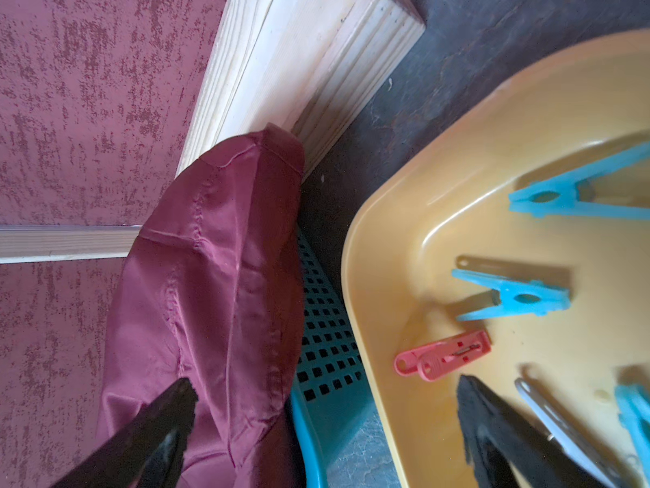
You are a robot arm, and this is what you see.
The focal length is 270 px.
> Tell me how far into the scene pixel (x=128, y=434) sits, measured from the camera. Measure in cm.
6.9 centimeters
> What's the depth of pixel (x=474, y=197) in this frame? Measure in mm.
164 millimeters
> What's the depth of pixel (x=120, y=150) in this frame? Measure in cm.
54.6 centimeters
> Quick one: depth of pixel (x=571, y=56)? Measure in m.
0.088 meters
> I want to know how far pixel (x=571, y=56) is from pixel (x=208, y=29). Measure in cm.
46.0 centimeters
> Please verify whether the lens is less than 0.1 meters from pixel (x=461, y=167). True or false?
false
